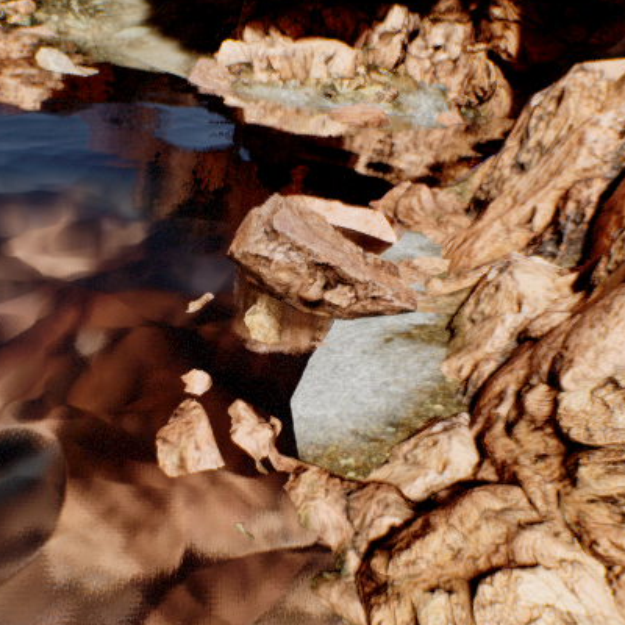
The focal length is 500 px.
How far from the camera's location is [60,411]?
30.1ft

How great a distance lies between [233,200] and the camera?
19668 mm

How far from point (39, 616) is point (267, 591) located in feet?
10.4

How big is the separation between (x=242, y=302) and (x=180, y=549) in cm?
744

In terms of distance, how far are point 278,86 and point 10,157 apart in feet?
77.9

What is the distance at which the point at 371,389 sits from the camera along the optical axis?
440 inches

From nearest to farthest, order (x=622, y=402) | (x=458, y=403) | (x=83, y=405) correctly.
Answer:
(x=622, y=402)
(x=83, y=405)
(x=458, y=403)

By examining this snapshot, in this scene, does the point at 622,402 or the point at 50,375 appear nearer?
the point at 622,402

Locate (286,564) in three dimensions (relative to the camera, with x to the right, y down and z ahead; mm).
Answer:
(-427, 4002, 7685)

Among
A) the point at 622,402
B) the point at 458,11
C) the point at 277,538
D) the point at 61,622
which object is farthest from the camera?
the point at 458,11

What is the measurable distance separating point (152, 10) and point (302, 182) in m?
36.8

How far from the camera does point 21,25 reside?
4213 cm

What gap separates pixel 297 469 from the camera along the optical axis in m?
9.28

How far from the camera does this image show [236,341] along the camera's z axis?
40.1ft

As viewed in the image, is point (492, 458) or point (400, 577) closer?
point (400, 577)

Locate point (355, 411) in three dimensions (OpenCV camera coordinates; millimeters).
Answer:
(869, 2123, 10609)

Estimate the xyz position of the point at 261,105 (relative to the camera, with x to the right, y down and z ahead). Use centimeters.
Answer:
(-358, -1386, 3437)

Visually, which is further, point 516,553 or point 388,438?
point 388,438

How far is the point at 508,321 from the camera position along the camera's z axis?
1110 centimetres

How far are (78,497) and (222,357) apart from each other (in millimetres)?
4652

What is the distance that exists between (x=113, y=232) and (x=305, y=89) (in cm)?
2755

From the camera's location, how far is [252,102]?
34638 millimetres

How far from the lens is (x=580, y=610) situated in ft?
19.5
